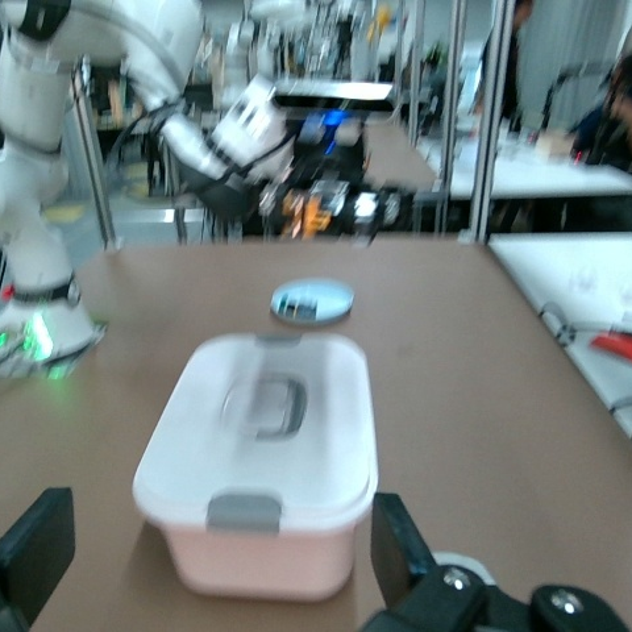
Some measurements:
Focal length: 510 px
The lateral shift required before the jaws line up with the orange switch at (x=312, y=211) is 6.5 centimetres right.
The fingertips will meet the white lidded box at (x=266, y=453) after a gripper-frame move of 1.9 centimetres right, 11.7 centimetres down and 34.0 centimetres forward.
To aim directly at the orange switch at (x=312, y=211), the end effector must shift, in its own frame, up.
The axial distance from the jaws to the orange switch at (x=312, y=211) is 35.4 centimetres.
